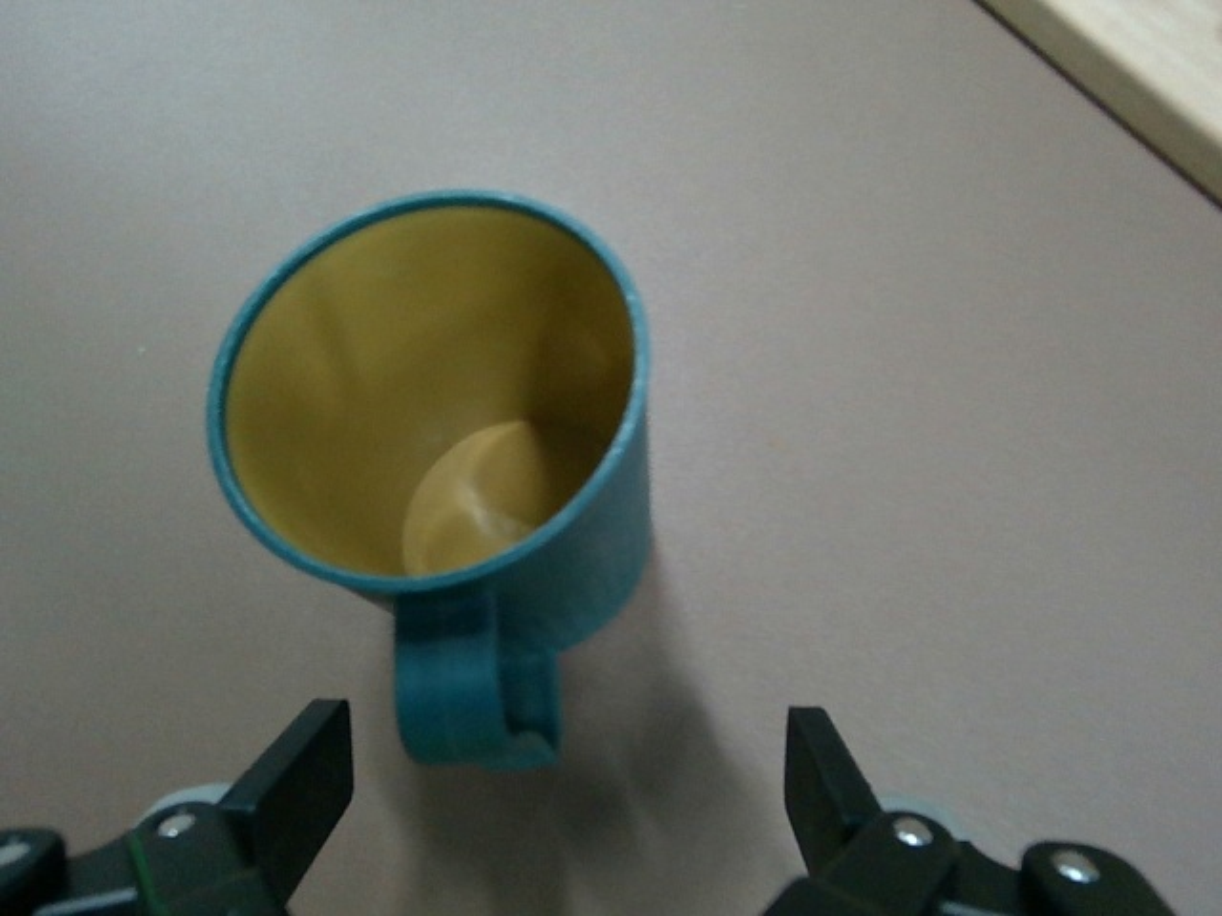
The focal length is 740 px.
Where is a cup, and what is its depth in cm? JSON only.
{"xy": [426, 395], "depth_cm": 19.9}
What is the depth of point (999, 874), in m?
0.102
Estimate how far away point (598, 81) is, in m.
0.296
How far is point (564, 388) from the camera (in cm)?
21.0
